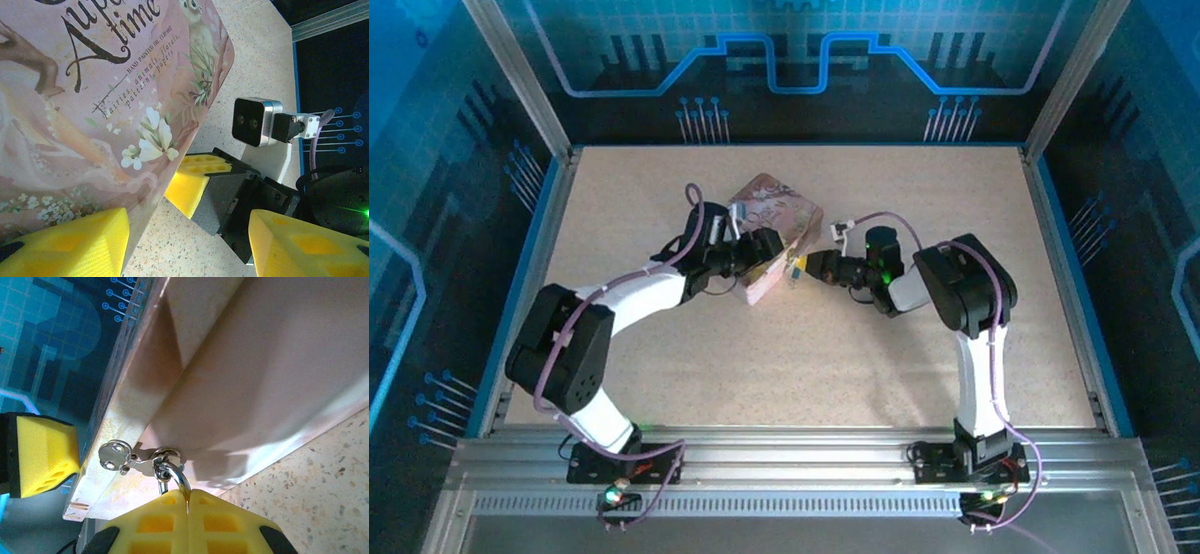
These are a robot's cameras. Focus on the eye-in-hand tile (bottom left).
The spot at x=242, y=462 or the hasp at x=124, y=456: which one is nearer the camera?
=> The hasp at x=124, y=456 is closest.
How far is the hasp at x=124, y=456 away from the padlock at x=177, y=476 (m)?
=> Around 0.024 m.
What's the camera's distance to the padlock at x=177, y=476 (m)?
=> The depth is 0.095 m.
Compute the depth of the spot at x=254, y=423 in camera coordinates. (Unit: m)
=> 0.092 m.
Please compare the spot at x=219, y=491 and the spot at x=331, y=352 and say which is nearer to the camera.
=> Pretty sure it's the spot at x=331, y=352.
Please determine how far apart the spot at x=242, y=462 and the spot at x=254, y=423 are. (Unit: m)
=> ~0.031 m
